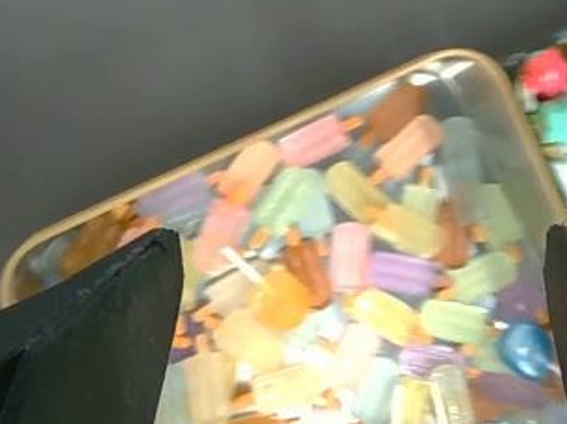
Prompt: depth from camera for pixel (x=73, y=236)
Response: around 28.0 cm

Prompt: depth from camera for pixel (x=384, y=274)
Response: around 29.6 cm

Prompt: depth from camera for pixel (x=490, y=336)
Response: around 30.0 cm

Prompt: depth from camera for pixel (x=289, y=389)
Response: around 29.3 cm

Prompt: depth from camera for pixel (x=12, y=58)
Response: around 28.1 cm

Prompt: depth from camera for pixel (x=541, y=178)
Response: around 25.5 cm

